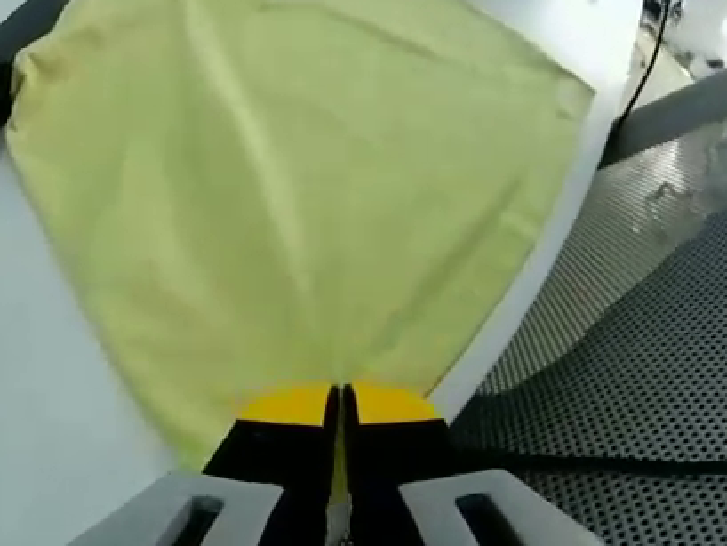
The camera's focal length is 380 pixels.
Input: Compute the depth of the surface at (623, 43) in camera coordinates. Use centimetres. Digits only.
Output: 37.0
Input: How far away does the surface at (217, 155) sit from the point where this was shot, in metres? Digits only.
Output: 0.145
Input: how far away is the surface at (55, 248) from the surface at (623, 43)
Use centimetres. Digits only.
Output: 64.4
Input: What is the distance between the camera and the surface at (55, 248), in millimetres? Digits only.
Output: 115
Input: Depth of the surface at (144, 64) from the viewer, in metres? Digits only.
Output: 0.152
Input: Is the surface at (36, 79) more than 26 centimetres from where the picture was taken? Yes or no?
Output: No
